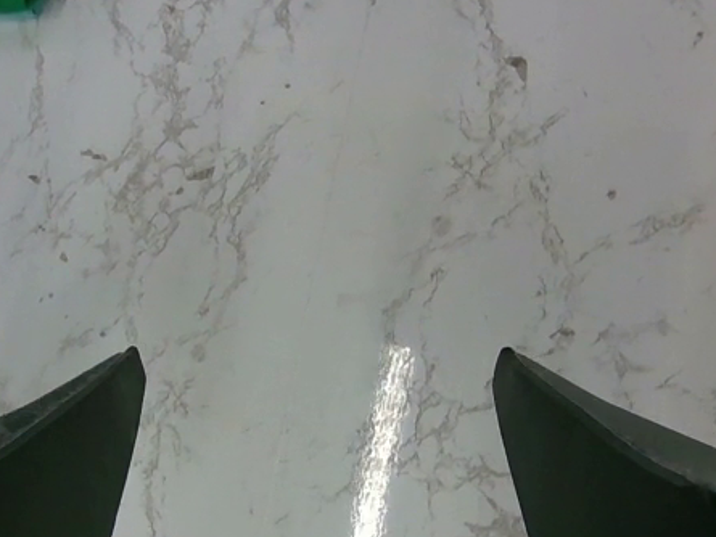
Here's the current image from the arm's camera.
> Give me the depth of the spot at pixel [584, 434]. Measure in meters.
0.100
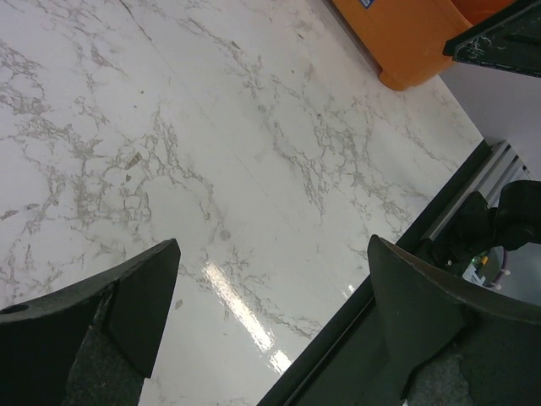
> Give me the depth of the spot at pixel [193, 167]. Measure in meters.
0.405
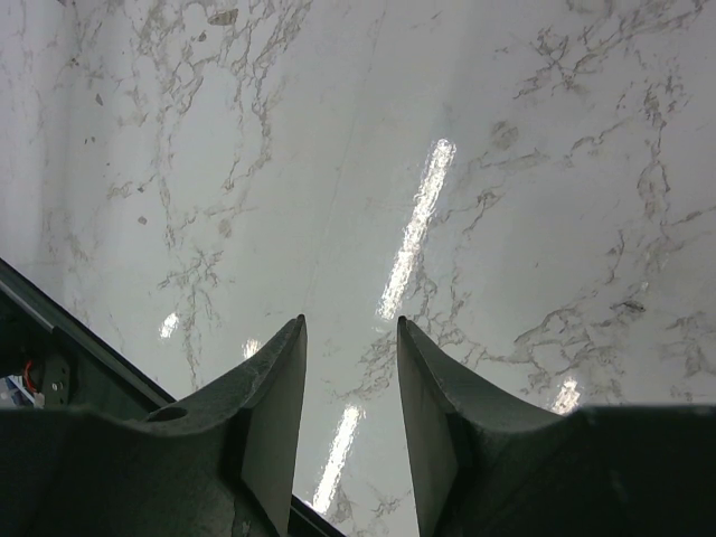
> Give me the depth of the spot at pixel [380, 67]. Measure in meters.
0.229
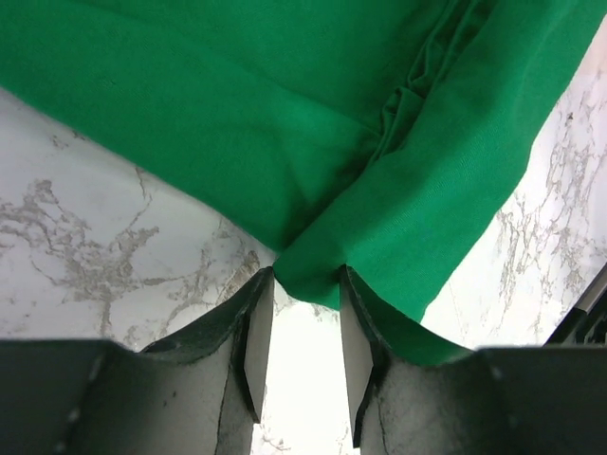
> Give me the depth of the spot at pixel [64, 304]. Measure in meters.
0.120
